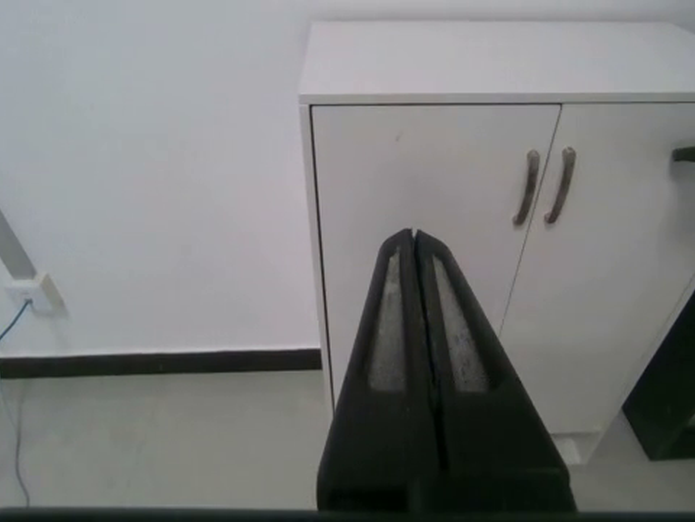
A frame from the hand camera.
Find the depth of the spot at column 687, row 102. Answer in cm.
Maybe 46.4 centimetres.

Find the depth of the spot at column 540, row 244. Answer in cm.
Maybe 58.1 centimetres.

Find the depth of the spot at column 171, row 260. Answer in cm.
Maybe 95.2 centimetres.

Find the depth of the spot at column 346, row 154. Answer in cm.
Maybe 48.9 centimetres.

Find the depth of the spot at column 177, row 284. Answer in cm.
Maybe 99.3 centimetres.

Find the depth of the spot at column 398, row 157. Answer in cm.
Maybe 49.5 centimetres.

